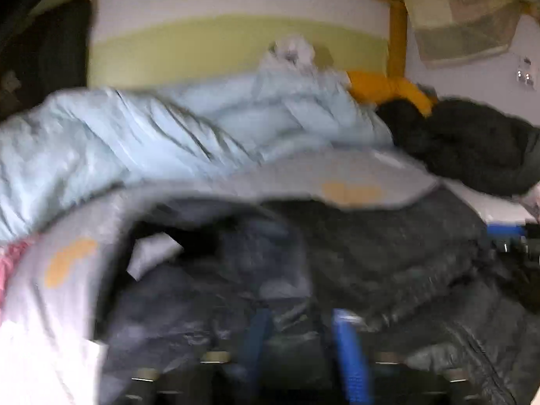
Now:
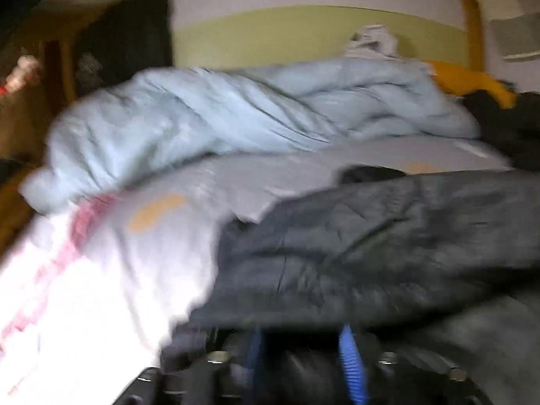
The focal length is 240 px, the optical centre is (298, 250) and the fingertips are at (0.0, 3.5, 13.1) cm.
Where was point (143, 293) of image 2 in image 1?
[66, 361]
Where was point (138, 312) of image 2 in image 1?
[64, 381]
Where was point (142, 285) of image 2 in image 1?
[62, 352]
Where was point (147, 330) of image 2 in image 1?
[76, 397]
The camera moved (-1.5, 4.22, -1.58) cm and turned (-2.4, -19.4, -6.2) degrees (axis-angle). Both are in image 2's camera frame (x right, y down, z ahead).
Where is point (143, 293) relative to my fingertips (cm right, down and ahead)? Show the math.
Same point in image 1: (66, 361)
Lens distortion: too large to triangulate
Estimated depth ≈ 24.2 cm
Right of the camera ≈ -18.6 cm
Down from the camera ≈ 5.2 cm
From the fingertips = (right, down, depth) - fingertips = (-18.6, 5.2, 24.2) - (0.0, 3.5, 13.1) = (-18.6, 1.7, 11.1) cm
Is that point where the fingertips would close? no
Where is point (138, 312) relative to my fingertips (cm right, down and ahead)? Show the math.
Same point in image 1: (64, 381)
Lens distortion: too large to triangulate
Estimated depth ≈ 21.8 cm
Right of the camera ≈ -17.9 cm
Down from the camera ≈ 7.0 cm
From the fingertips = (right, down, depth) - fingertips = (-17.9, 7.0, 21.8) - (0.0, 3.5, 13.1) = (-17.9, 3.5, 8.7) cm
Is that point where the fingertips would close? no
